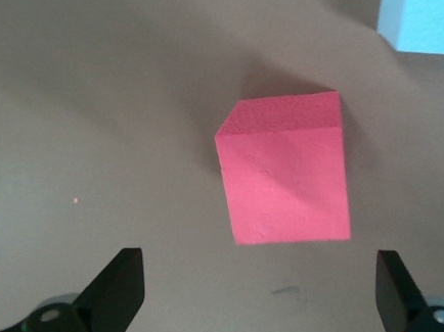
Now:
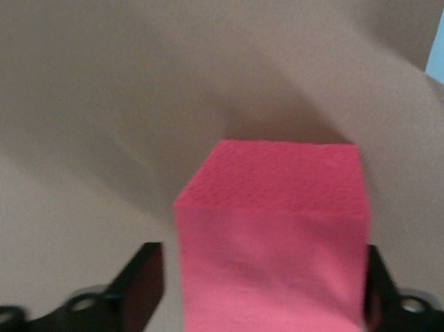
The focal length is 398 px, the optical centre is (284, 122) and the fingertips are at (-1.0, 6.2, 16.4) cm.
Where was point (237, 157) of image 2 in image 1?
[252, 108]
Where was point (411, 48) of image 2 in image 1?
[365, 15]
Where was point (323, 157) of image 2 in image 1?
[313, 101]
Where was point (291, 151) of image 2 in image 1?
[289, 100]
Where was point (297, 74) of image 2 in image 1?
[286, 44]
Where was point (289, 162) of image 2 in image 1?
[288, 106]
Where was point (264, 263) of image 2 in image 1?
[278, 169]
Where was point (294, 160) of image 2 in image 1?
[292, 105]
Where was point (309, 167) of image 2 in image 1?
[302, 107]
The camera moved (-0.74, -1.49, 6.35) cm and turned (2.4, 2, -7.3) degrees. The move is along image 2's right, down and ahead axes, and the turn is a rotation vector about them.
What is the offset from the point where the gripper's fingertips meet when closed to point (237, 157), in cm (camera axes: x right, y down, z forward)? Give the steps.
Same point in image 1: (252, 108)
Lens distortion: small
Without the rotation = (252, 108) rotated by (-2.4, -2, 7.3) degrees = (239, 120)
Parallax in y = 120 - 157 = -37 px
Pixels from centre = 120 - 122 = -2 px
Depth = (focal length × move down - pixels from centre × move ahead) / parallax = (398 × (-1.49) - (-2) × 6.35) / (-37) = (-593.02 - (-12.7)) / (-37) = -580.32 / (-37) = 15.7 cm
Right of the camera = (x - centre x) × depth / focal length = (237 - 284) × 15.7 / 398 = -1.9 cm
Down from the camera = (y - centre y) × depth / focal length = (157 - 122) × 15.7 / 398 = 1.4 cm
From the fingertips = (right, down, depth) - fingertips = (-1.9, 1.4, 15.7) - (-1.0, 6.2, 16.4) = (-0.9, -4.8, -0.7) cm
If I closed now, would that point be between the fingertips? no
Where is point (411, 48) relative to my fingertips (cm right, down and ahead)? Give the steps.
Same point in image 1: (365, 15)
Lens distortion: small
Without the rotation = (365, 15) rotated by (-2.4, -2, 7.3) degrees = (362, 43)
Parallax in x = 362 - 411 = -49 px
Pixels from centre = 362 - 284 = 78 px
Depth = (focal length × move right - pixels from centre × move ahead) / parallax = (398 × (-0.74) - 78 × 6.35) / (-49) = (-294.52 - 495.3) / (-49) = -789.82 / (-49) = 16.1 cm
Right of the camera = (x - centre x) × depth / focal length = (411 - 284) × 16.1 / 398 = 5.1 cm
Down from the camera = (y - centre y) × depth / focal length = (48 - 122) × 16.1 / 398 = -3.0 cm
From the fingertips = (right, down, depth) - fingertips = (5.1, -3.0, 16.1) - (-1.0, 6.2, 16.4) = (6.1, -9.2, -0.3) cm
If I closed now, would that point be between the fingertips? no
